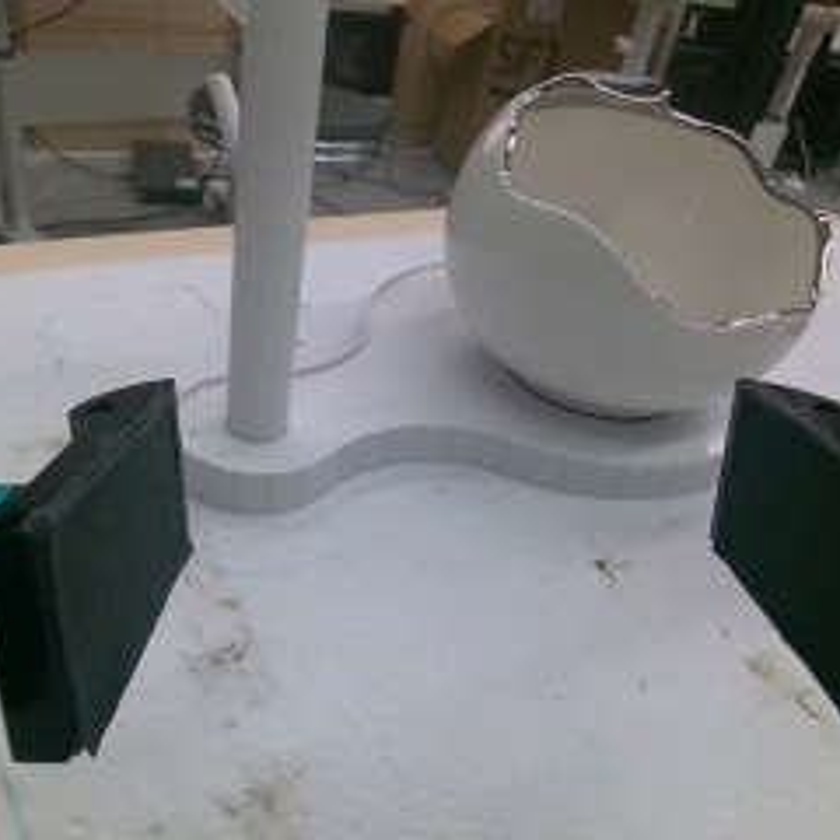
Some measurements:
| the white broken-egg bowl est. width | 12.1 cm. |
| 3D distance between the white broken-egg bowl @ (589, 299) and the white post @ (271, 211) | 9.9 cm. |
| camera depth of the white post | 20.0 cm. |
